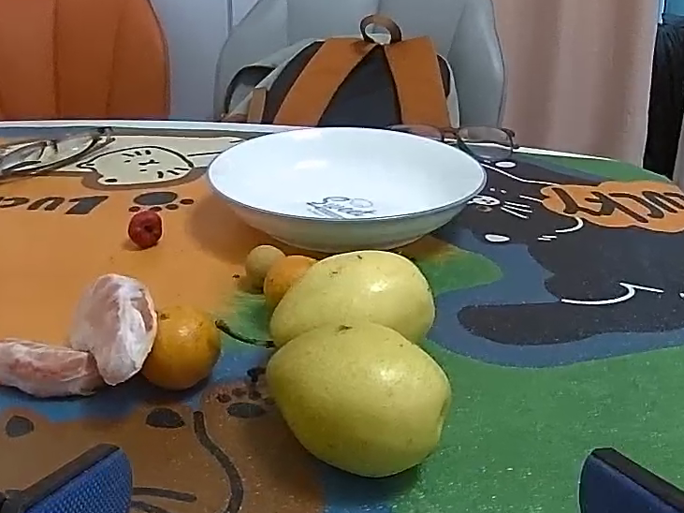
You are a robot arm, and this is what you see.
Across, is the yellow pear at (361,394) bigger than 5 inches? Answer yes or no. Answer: No.
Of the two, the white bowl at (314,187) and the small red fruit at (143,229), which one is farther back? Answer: The white bowl.
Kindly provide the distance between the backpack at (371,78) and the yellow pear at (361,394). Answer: 31.3 inches.
